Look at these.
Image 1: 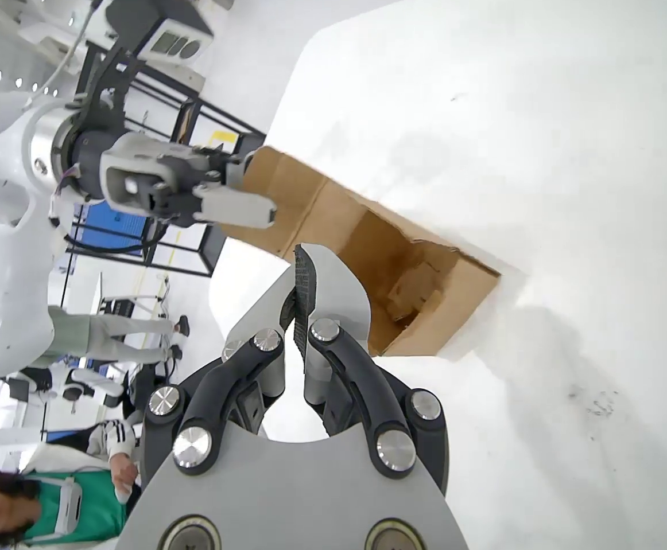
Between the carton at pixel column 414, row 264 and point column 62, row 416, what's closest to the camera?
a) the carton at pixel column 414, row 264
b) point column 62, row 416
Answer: a
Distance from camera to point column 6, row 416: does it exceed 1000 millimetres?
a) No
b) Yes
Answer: b
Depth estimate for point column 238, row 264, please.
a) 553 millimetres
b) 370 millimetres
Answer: a
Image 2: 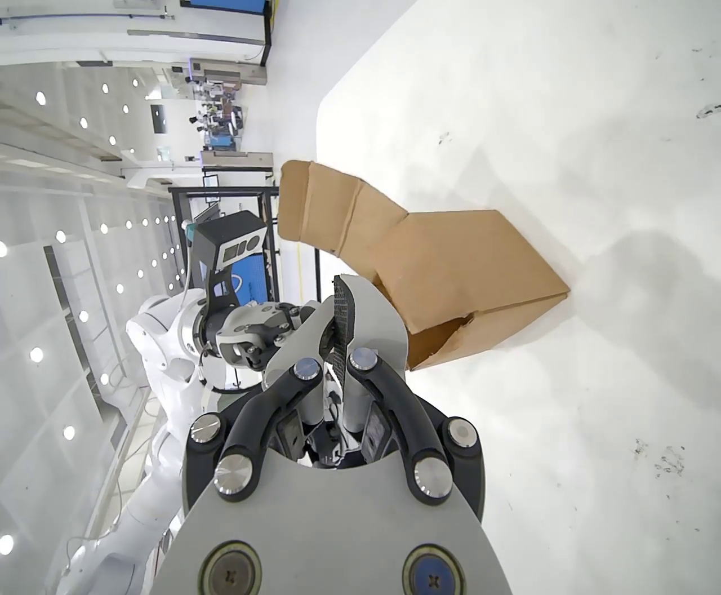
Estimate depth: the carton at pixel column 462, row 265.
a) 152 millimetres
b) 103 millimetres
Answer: a
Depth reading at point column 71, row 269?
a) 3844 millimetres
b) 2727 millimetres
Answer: a
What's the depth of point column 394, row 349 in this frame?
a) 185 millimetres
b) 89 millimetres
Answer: b
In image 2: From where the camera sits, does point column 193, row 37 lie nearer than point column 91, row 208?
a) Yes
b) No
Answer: a
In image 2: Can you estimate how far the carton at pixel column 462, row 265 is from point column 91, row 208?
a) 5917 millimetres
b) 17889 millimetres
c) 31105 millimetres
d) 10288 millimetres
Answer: a
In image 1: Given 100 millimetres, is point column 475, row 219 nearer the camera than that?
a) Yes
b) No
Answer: b
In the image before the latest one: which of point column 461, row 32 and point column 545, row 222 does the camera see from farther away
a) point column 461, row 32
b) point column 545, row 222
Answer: a
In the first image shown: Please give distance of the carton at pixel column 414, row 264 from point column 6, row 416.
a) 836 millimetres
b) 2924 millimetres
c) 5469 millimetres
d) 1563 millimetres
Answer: c
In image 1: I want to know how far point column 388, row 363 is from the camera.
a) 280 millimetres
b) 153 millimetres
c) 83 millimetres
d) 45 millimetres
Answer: a
